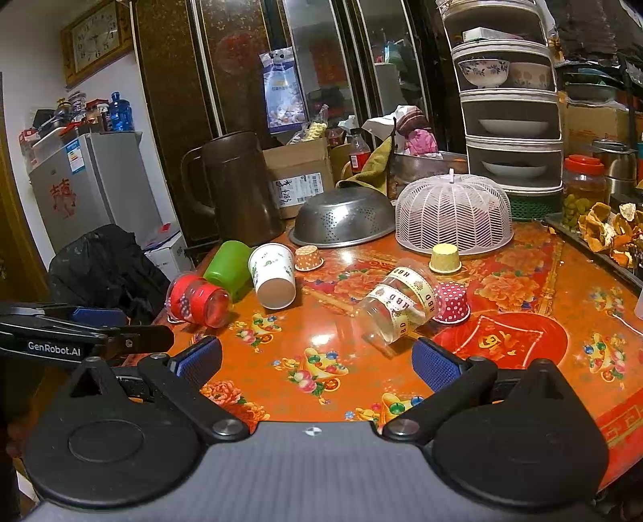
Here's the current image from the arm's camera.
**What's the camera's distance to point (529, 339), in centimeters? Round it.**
about 25 centimeters

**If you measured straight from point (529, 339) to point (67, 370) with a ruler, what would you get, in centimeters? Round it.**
about 38 centimeters

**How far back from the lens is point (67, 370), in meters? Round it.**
about 0.11 meters

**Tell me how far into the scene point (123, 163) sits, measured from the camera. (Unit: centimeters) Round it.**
about 135 centimeters

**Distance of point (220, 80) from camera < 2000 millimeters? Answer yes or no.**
yes

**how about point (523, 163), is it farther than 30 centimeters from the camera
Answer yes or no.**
yes

